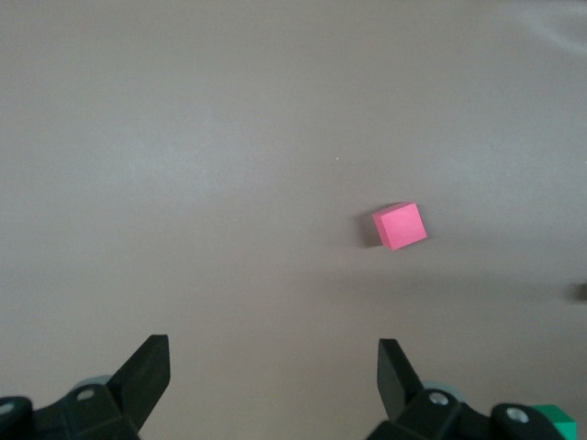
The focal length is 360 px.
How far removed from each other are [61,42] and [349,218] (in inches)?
22.43

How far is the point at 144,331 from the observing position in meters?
0.64

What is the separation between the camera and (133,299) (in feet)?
2.07

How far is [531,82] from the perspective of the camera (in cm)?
60.1

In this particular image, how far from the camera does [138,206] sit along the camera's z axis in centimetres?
61.6

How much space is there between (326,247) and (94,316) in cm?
43.5

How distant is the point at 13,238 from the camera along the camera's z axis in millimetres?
620

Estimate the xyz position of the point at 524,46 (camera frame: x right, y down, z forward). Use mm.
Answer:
(385, -300, 595)

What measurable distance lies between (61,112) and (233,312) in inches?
17.83

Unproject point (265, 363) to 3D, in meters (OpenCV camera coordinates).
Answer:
(-0.056, 0.253, 0.642)

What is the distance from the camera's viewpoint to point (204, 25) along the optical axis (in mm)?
591

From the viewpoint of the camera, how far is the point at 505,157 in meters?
0.61

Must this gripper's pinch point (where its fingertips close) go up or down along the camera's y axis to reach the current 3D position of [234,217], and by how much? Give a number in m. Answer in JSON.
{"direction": "up", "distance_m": 0.073}

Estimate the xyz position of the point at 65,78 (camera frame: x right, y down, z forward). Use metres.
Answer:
(-0.391, -0.247, 0.596)

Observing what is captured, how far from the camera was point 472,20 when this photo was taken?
592mm

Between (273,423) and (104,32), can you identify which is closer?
(104,32)

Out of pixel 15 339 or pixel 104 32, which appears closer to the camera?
pixel 104 32

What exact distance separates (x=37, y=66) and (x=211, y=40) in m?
0.30

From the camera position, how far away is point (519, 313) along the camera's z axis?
0.64 metres

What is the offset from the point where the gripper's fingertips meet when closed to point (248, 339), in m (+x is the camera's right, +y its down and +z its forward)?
(-0.076, 0.146, 0.473)

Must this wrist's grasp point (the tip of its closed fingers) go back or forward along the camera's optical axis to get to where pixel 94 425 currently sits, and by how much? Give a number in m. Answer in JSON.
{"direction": "back", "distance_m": 0.077}

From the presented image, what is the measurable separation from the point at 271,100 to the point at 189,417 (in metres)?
0.59

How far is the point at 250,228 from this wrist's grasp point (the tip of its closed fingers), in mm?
464

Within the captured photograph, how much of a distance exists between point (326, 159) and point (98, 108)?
397mm
